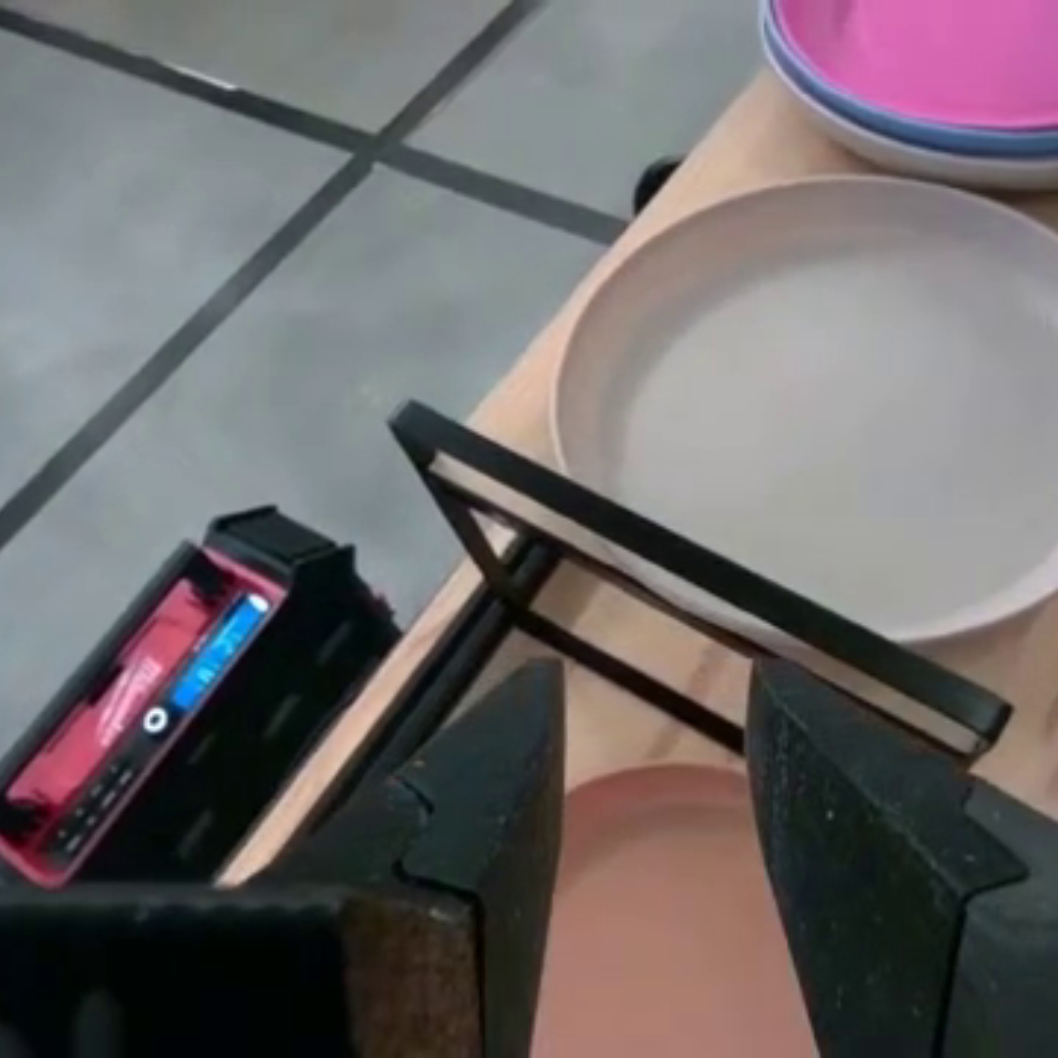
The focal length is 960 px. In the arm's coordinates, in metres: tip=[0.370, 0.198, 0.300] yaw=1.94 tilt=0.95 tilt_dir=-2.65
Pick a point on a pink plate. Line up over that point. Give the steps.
Pink plate: pixel (983, 63)
Going straight down, the gripper lands at: (759, 1028)
Error right in the picture ≈ 0.124 m
Error up in the picture ≈ 0.306 m
Picture right, in the arm's axes = (cos(yaw), sin(yaw)) = (cos(1.94), sin(1.94)) = (-0.361, 0.933)
Picture up, in the arm's axes = (-sin(yaw), cos(yaw)) = (-0.933, -0.361)
Move = error right * picture right + error up * picture up = 0.124 * (-0.361, 0.933) + 0.306 * (-0.933, -0.361) = (-0.330, 0.005) m
Goal = tip + move = (0.370, 0.198) + (-0.330, 0.005) = (0.040, 0.203) m
Distance to move = sqrt((-0.330)^2 + 0.005^2) = 0.330 m
Lined up before the move (within 0.02 m)? 0.330 >= 0.02, so no
